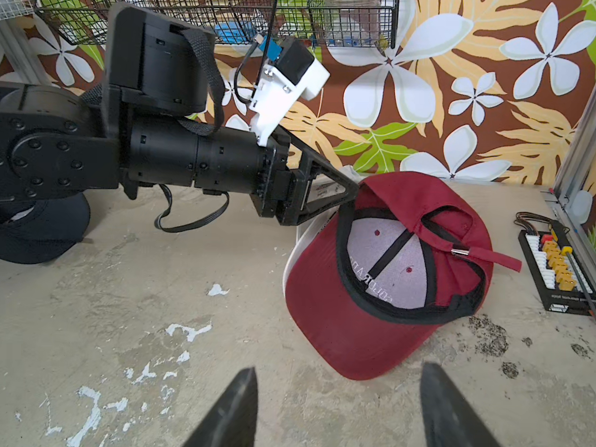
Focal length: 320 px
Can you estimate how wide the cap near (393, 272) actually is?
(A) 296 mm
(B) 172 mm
B
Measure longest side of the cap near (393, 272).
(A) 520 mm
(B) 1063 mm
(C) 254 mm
C
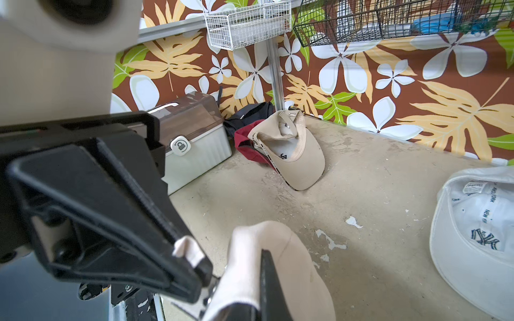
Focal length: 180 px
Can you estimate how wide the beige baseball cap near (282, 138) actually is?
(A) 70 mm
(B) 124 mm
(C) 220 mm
C
